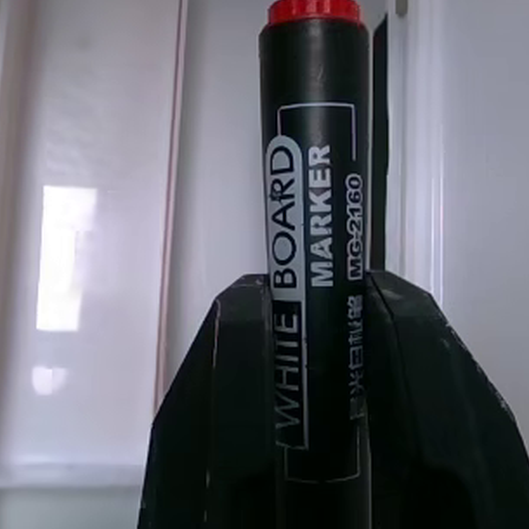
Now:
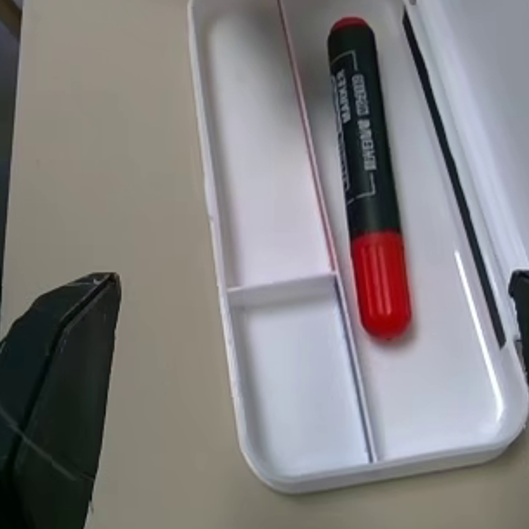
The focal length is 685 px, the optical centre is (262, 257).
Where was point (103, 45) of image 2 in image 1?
out of view
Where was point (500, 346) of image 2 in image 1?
out of view
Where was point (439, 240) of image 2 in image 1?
hidden
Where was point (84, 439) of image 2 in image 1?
on the gripper
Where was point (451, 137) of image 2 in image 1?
hidden
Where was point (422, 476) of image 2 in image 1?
out of view
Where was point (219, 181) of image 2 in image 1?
[3, 237]
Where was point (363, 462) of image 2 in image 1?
out of view
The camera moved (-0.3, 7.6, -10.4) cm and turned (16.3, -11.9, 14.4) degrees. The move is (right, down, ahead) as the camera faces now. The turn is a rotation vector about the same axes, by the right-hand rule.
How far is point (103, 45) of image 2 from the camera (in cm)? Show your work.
Same point in image 1: out of view, so can't triangulate
Estimated depth ≈ 28.5 cm
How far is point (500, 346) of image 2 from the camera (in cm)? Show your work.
Same point in image 1: out of view, so can't triangulate
Estimated depth ≈ 21.5 cm
